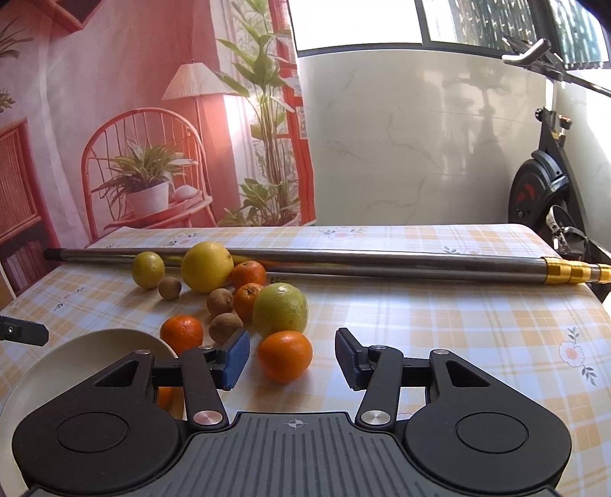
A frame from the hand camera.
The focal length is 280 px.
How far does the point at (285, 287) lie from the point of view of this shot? 22.4 centimeters
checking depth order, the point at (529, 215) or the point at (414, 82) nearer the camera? The point at (529, 215)
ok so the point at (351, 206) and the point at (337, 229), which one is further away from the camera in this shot The point at (351, 206)
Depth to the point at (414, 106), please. 106.6 centimeters
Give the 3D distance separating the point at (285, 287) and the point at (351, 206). 123.0 centimeters
